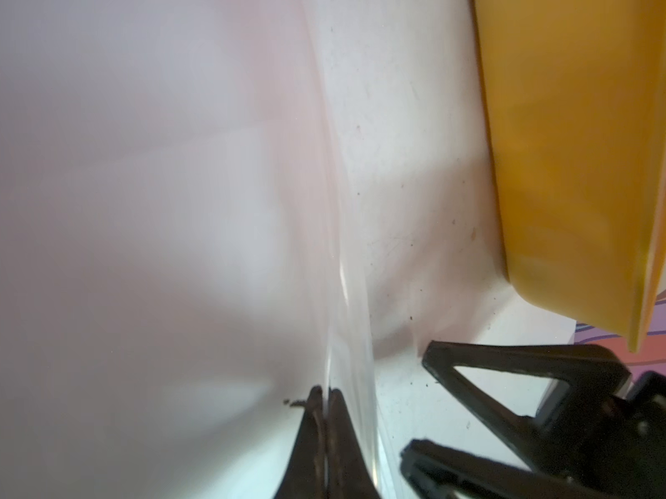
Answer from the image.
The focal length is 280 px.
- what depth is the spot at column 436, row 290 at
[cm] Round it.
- 15 centimetres.
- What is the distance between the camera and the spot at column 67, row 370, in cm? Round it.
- I'd say 6 centimetres.
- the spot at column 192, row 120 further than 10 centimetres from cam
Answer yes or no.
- no
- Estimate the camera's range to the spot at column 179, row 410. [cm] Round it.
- 8 centimetres.
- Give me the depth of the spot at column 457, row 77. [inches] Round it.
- That's 5 inches.
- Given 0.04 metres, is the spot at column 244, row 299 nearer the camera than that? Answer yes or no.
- no
